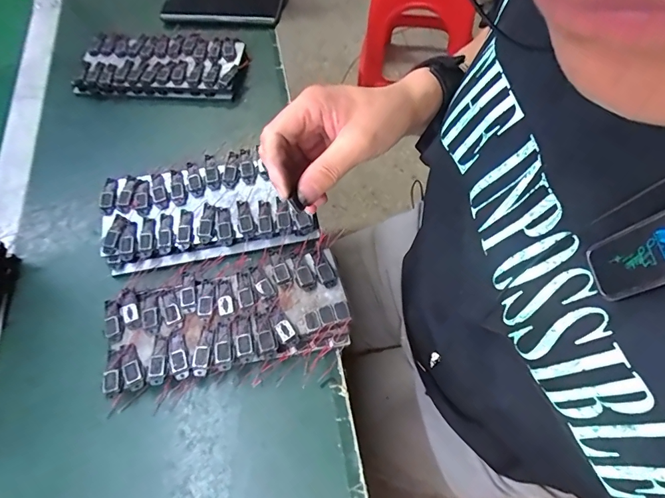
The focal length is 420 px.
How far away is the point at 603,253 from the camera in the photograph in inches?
7.39

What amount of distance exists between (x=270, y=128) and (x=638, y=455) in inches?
10.64

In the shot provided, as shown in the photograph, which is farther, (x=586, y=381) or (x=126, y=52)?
(x=126, y=52)

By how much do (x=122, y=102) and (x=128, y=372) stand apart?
335 millimetres

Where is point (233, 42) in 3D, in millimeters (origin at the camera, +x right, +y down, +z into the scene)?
(-122, -255, 511)

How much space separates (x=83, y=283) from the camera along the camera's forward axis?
434 mm

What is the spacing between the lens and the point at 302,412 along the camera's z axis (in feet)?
1.09

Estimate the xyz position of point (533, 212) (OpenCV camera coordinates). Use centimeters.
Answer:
(11.5, -2.1, 23.7)

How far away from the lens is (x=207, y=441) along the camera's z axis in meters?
0.33

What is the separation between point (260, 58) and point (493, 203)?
375 millimetres

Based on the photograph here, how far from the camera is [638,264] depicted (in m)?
0.17

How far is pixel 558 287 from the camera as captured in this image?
0.714 feet

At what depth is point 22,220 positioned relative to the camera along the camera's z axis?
433 millimetres

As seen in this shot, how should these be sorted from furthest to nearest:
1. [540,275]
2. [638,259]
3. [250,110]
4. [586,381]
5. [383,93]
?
[250,110]
[383,93]
[540,275]
[586,381]
[638,259]

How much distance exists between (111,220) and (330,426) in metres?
0.28

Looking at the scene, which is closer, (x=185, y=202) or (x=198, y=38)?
(x=185, y=202)

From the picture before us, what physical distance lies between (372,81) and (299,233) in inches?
42.10

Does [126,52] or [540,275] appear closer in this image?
[540,275]

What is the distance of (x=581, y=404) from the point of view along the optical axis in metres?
0.21

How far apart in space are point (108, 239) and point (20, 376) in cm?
14.6

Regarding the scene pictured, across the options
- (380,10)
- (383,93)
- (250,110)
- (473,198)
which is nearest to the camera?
(473,198)

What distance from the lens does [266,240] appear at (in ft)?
1.27

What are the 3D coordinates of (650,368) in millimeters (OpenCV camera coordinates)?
(136, 51, 178)
